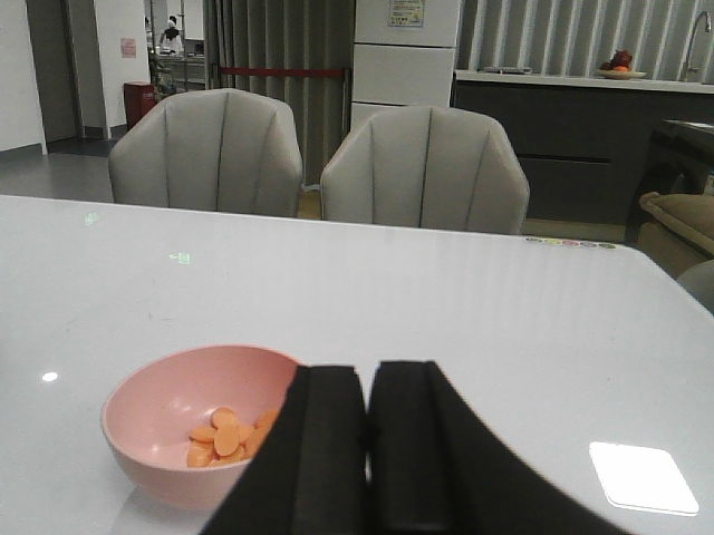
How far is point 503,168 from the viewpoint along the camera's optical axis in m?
1.234

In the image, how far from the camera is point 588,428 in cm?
44.0

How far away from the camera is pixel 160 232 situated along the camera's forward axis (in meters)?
0.845

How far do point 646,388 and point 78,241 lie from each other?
0.733 m

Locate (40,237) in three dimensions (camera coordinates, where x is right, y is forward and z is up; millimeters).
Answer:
(-449, 795, 24)

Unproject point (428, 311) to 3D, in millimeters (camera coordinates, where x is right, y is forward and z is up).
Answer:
(86, 626, -65)

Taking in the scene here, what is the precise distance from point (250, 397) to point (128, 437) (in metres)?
0.089

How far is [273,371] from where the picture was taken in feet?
1.369

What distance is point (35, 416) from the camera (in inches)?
16.60

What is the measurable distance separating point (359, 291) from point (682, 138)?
65.65 inches

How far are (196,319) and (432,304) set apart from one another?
265mm

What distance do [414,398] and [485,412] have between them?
0.376 m

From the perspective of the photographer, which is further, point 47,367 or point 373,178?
point 373,178

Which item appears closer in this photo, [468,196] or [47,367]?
[47,367]

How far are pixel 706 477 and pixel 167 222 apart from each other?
0.776 metres

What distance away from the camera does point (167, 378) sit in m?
0.407

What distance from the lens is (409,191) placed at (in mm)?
1349

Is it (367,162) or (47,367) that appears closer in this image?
(47,367)

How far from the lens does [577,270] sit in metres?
0.767

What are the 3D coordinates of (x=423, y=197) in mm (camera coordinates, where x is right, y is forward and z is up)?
(171, 1352, 140)

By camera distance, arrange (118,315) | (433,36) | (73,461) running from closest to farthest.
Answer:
(73,461) < (118,315) < (433,36)

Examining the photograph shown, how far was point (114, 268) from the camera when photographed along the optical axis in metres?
0.705

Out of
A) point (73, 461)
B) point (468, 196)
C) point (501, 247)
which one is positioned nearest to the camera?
point (73, 461)
